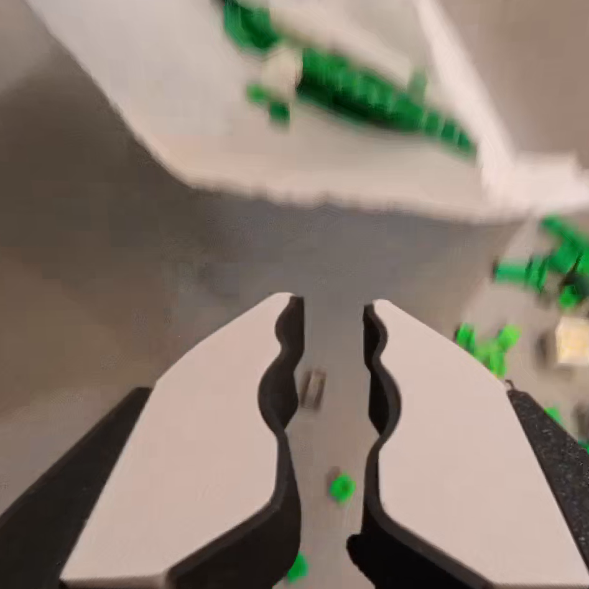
> Work out how far the surface at x=30, y=99 is from the camera's viewpoint.
A: 241 mm
B: 152 mm
C: 382 mm
A
> Work out how far the surface at x=523, y=517 is from the camera's viewpoint.
A: 278 mm
B: 135 mm
C: 65 mm
C
> Work out how far the surface at x=74, y=580 is from the camera's viewpoint.
A: 110 mm
B: 61 mm
B
> Work out how far the surface at x=278, y=456 is from the camera's viewpoint.
A: 47 mm
B: 78 mm
C: 18 mm
D: 29 mm
B
> Work out how far the surface at x=474, y=143 is from the camera's viewpoint.
A: 212 mm
B: 339 mm
A
> Work out how far the surface at x=428, y=477 is from the camera's viewpoint.
A: 73 mm
B: 48 mm
C: 109 mm
A
